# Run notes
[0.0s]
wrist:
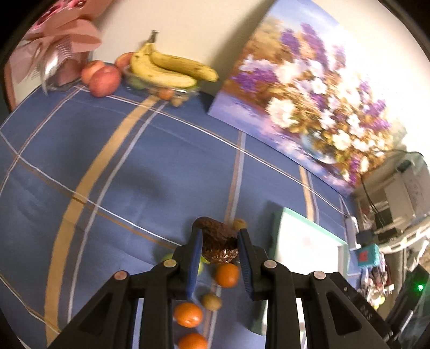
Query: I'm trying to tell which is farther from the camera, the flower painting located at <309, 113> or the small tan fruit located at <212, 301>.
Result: The flower painting.
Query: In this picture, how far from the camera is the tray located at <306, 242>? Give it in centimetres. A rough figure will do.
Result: 31cm.
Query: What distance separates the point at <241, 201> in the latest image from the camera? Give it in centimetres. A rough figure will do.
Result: 28cm.
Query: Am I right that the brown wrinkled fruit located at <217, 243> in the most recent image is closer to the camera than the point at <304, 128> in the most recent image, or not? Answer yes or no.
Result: Yes.
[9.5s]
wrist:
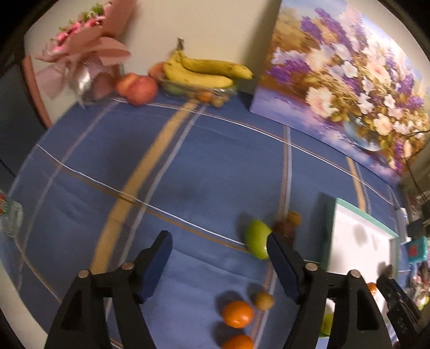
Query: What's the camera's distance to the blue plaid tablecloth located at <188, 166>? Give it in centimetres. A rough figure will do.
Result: 25cm.
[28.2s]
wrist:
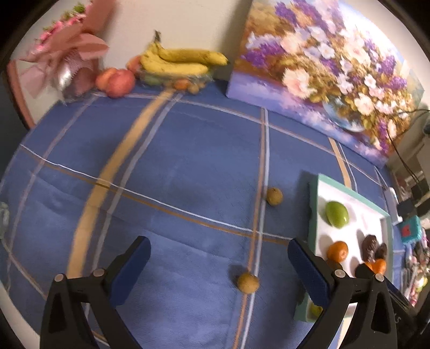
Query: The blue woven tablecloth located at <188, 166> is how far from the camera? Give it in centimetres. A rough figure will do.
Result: 23cm.
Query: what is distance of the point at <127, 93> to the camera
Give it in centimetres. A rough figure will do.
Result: 30cm.
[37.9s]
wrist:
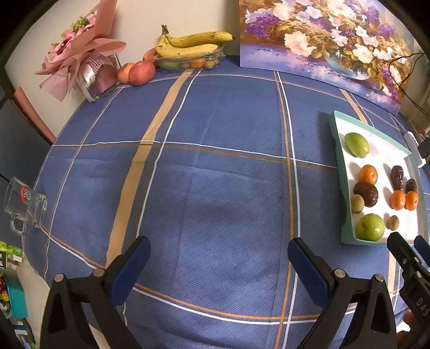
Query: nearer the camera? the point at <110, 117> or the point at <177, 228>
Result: The point at <177, 228>.
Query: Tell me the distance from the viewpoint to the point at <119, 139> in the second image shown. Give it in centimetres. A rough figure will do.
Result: 26cm.
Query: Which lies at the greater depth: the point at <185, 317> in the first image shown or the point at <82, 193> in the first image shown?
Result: The point at <82, 193> in the first image shown.
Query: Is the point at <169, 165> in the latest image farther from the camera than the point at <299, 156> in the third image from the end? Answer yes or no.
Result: No.
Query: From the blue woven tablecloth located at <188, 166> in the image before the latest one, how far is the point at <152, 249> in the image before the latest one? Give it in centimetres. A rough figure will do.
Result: 12cm.
